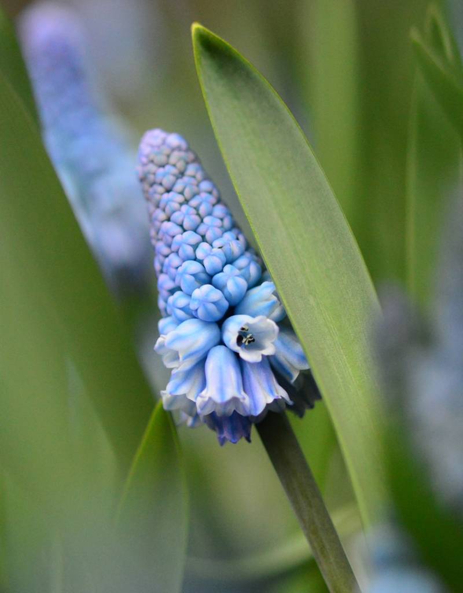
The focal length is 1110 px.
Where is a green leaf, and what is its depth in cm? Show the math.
Position in the image: (302, 249)
Endpoints: (196, 25), (374, 516)
Apparent size = √((374 - 196)² + (516 - 25)²) = 522 px
Physical size ≈ 4.0 cm
Distance from the camera = focal length × physical size / apparent size = 1110 × 4.0 / 522 = 8.5 cm
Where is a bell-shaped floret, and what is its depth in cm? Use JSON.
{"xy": [222, 385], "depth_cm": 8.4}
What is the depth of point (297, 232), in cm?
8.5
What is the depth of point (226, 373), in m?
0.085
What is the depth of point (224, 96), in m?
0.086
